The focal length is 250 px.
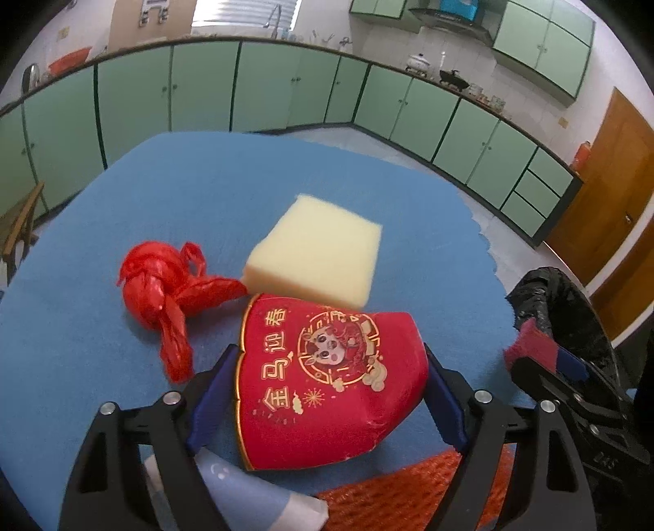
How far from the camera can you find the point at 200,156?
278 millimetres

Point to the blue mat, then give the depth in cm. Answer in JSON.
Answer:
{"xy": [122, 212], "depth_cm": 18.6}

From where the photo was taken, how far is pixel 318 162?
32.0cm

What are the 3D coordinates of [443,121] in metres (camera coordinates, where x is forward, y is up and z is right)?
(1.551, 1.253, 0.928)

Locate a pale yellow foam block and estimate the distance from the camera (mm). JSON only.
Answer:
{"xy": [318, 253], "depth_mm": 158}

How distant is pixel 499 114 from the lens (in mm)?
1215

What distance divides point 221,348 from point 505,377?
0.729ft

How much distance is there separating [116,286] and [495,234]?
1859 millimetres

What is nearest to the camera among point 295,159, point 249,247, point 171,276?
point 171,276

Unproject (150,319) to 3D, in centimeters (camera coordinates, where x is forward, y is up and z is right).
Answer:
(11.1, -2.2, -9.6)

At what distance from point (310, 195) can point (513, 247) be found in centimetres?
174.3

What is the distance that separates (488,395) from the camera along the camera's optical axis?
6.7 centimetres

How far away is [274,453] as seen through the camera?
79 millimetres

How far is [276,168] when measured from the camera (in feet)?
0.937

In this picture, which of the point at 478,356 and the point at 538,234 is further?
the point at 538,234

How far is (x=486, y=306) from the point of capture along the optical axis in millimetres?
211

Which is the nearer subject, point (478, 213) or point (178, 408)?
point (178, 408)

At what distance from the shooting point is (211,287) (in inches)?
4.86

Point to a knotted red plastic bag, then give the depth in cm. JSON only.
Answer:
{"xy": [163, 286], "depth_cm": 11.6}
